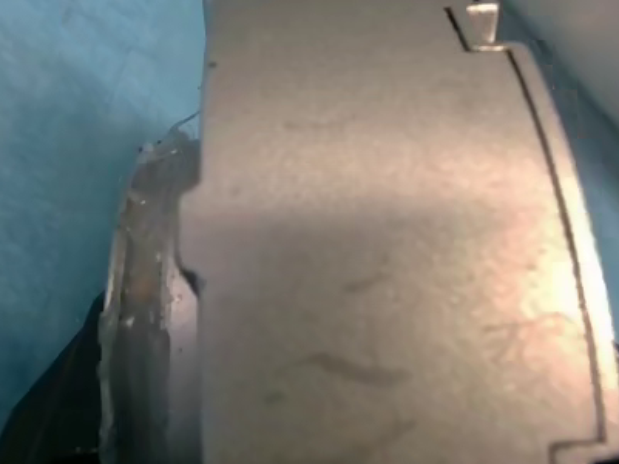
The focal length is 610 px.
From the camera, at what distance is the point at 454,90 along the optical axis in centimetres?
6.5

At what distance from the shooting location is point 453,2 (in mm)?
72

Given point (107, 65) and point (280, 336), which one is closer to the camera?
point (280, 336)

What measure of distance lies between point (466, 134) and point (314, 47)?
1.9 centimetres

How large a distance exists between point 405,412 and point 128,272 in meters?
0.034

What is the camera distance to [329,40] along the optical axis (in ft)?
0.223

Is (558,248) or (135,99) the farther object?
(135,99)

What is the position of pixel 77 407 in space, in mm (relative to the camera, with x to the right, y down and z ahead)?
(-27, 20, 69)

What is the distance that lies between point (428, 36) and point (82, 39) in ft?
0.281

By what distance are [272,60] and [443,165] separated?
0.072 feet

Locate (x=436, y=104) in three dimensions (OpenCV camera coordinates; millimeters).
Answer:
(13, -13, 64)

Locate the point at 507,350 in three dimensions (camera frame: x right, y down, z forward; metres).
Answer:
(0.018, 0.011, 0.058)

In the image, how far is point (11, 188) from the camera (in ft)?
0.335

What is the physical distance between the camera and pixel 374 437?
0.055 m

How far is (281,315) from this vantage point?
5.6cm

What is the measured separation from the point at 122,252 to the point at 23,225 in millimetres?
41

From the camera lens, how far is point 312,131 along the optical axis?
62mm

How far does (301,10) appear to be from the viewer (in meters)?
0.071

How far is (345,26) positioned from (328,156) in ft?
0.062

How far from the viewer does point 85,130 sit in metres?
0.117

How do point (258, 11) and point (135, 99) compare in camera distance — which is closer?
point (258, 11)
